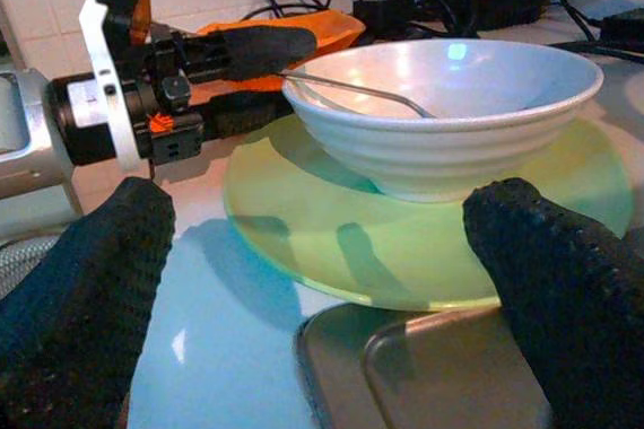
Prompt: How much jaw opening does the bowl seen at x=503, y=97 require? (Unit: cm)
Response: 11.7 centimeters

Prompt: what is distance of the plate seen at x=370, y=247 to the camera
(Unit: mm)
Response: 199 millimeters

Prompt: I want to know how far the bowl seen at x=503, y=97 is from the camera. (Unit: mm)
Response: 260 millimeters

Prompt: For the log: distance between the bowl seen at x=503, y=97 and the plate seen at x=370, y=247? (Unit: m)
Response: 0.130 meters

